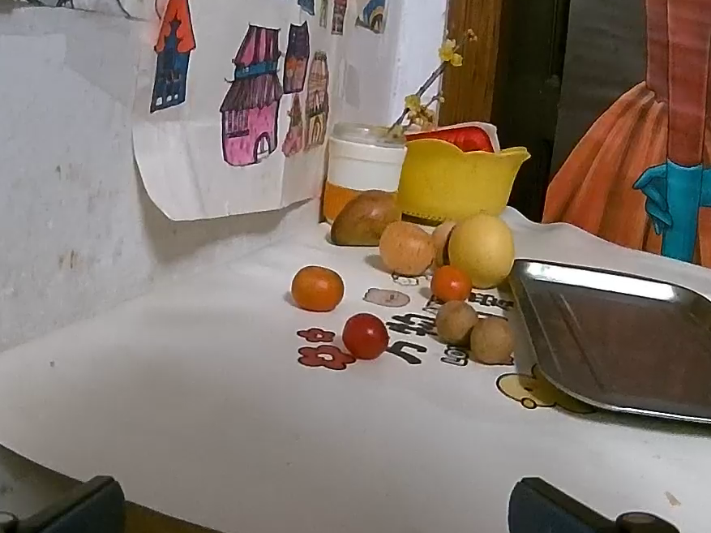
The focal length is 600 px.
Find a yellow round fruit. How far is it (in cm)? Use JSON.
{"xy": [480, 247], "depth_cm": 46.2}
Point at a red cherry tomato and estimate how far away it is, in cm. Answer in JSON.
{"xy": [362, 332], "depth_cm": 32.1}
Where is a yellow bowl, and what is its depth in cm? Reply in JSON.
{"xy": [448, 182], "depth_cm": 65.2}
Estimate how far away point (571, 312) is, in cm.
44.8
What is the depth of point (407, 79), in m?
0.82
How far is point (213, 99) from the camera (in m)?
0.40
